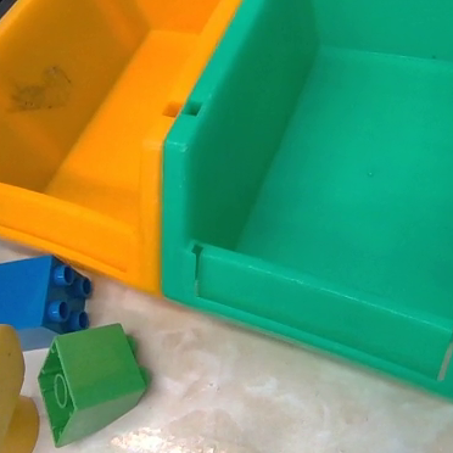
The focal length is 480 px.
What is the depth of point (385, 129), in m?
0.243
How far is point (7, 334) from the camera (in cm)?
8.9
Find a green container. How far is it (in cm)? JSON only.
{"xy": [401, 115], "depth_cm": 24.5}
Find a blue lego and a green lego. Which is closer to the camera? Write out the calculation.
Blue lego: at (18, 297), depth ≈ 20.4 cm
Green lego: at (90, 381), depth ≈ 18.2 cm
Depths: 18.2 < 20.4
Closer: green lego
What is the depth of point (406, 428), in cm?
17.5
